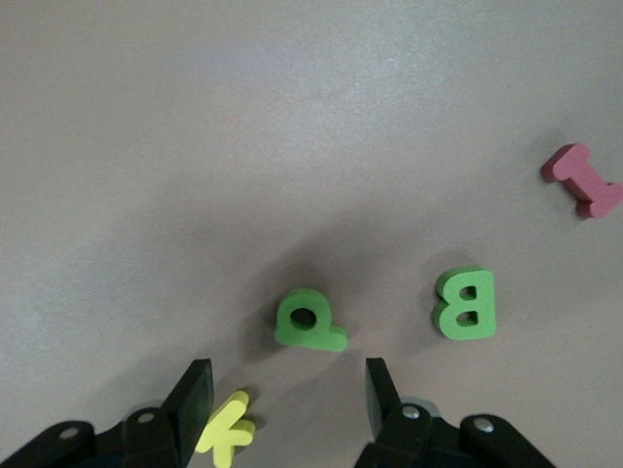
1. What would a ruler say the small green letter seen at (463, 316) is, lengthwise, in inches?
1.3
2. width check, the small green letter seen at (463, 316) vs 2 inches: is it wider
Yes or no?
No.
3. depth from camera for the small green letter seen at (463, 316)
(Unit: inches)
6.7
